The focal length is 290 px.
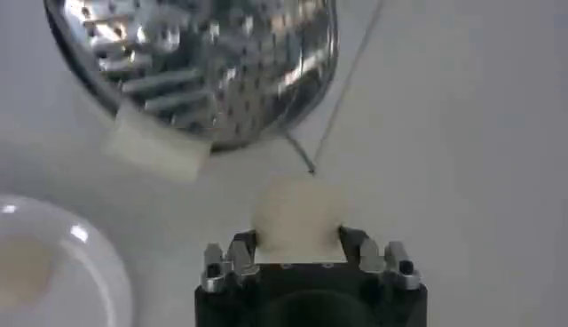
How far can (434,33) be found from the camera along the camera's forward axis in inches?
20.95

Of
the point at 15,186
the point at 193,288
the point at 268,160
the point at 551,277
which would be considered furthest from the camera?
the point at 551,277

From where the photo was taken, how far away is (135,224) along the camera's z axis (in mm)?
409

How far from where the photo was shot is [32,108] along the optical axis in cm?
35.9

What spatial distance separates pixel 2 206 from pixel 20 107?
0.395 ft

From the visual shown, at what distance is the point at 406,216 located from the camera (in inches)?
20.86

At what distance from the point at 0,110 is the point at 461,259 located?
78.1 centimetres

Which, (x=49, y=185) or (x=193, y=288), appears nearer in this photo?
(x=49, y=185)

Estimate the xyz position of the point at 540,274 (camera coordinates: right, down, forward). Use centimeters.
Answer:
(56.3, 23.5, 63.4)

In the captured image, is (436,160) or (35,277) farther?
(436,160)

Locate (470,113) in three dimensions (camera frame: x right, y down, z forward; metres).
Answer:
(0.370, -0.109, 0.574)

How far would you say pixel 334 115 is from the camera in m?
0.60

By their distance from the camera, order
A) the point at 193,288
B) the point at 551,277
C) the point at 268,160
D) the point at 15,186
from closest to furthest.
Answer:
the point at 15,186, the point at 193,288, the point at 268,160, the point at 551,277

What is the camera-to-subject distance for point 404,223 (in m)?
0.53

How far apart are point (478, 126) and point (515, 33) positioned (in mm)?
222

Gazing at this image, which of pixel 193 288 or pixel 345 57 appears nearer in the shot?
pixel 193 288

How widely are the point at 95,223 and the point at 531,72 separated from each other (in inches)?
34.56

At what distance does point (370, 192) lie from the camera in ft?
1.69

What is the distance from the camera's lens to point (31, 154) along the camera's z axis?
13.96 inches

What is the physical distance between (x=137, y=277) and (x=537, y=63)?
0.89 meters

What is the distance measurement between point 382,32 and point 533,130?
0.40 metres

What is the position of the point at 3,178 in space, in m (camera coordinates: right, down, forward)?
(-0.334, 0.012, 0.338)

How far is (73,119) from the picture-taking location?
381 mm
